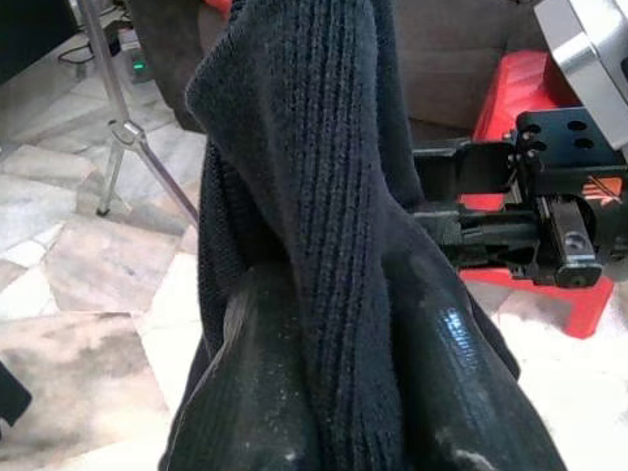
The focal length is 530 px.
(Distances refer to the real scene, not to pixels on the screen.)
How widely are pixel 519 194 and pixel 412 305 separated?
0.461 ft

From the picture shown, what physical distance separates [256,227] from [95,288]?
1172 mm

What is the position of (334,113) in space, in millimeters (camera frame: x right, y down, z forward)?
(2, -14, 62)

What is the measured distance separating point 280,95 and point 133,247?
1.252m

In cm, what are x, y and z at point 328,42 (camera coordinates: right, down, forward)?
(0.2, -2.3, 6.2)

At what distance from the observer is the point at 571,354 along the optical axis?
3.420 ft

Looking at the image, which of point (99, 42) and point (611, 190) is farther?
point (99, 42)

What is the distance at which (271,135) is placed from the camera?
0.218 ft

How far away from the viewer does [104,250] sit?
1.238 m

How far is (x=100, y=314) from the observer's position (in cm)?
111.2

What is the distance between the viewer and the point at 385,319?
0.061 meters

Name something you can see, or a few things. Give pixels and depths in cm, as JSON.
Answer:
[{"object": "garment", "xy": [313, 203], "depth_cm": 6.1}]

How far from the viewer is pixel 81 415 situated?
95.6cm

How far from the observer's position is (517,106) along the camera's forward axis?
3.046ft

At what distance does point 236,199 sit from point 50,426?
103.1cm

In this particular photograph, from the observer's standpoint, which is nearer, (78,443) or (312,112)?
(312,112)

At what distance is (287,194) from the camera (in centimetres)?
6.3

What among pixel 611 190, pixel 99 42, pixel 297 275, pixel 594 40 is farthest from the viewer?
pixel 99 42
